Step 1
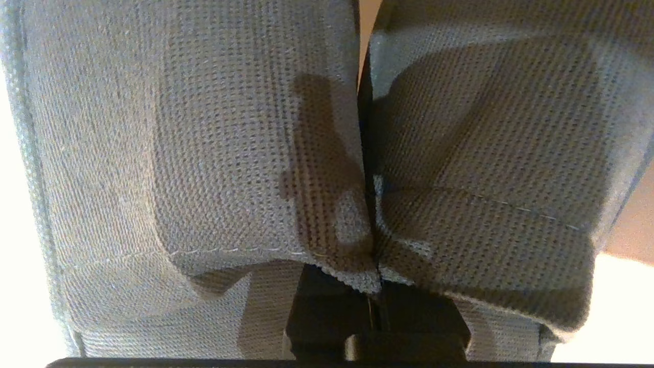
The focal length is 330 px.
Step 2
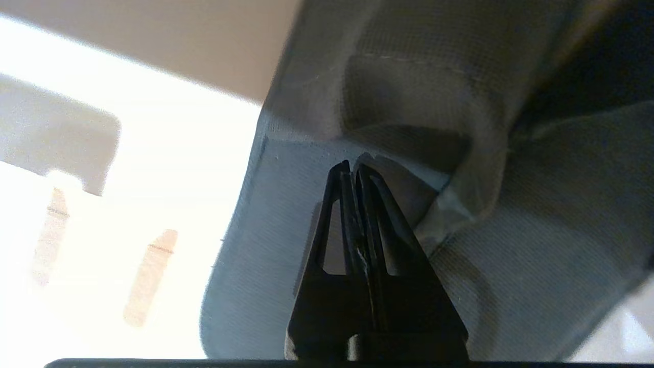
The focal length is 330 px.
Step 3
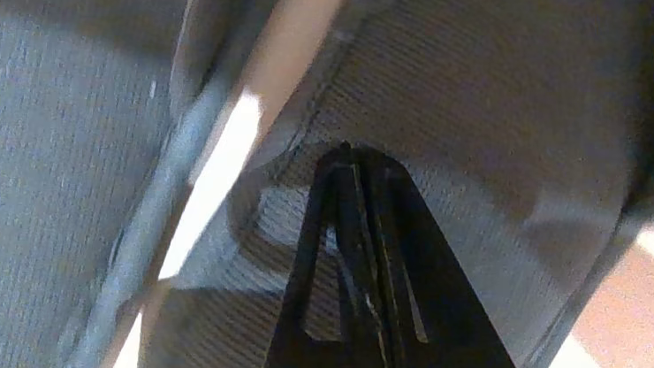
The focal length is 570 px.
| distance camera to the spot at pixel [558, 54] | 134 mm |
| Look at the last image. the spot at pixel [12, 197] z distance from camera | 123 mm |
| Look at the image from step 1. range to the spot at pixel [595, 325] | 286 mm |
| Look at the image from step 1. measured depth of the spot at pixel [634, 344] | 284 mm |
